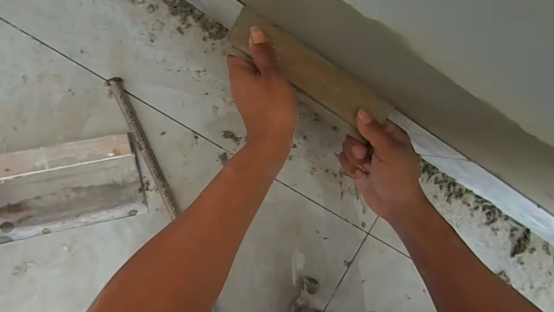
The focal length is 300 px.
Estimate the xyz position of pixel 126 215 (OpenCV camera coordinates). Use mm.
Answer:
(-207, 82, 407)

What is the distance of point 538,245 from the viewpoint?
0.556 meters

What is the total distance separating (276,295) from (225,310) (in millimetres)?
80

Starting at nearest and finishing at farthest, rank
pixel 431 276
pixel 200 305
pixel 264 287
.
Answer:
pixel 200 305 → pixel 431 276 → pixel 264 287

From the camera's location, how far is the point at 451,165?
1.475 feet

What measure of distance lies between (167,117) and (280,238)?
24.1 centimetres

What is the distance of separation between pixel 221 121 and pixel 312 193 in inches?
6.83

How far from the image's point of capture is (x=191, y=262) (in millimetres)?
237

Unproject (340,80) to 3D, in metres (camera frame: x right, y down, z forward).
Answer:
(0.069, -0.084, 0.338)

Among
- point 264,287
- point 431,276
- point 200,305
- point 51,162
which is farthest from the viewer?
point 264,287

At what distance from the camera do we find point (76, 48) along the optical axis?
14.86 inches

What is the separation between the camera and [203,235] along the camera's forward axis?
0.808ft

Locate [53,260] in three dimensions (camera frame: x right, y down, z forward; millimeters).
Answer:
(-299, 140, 393)

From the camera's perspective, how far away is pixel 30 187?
1.231 feet

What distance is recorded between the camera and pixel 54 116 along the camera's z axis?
14.93 inches

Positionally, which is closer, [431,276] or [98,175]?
[431,276]

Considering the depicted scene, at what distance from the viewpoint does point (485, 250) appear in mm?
538

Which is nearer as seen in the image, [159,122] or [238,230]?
[238,230]

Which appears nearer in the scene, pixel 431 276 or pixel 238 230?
pixel 238 230

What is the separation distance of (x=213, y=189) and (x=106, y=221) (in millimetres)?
232

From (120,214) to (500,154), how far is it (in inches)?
18.24

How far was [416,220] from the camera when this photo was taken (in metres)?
0.329

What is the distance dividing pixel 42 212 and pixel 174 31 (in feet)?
0.969
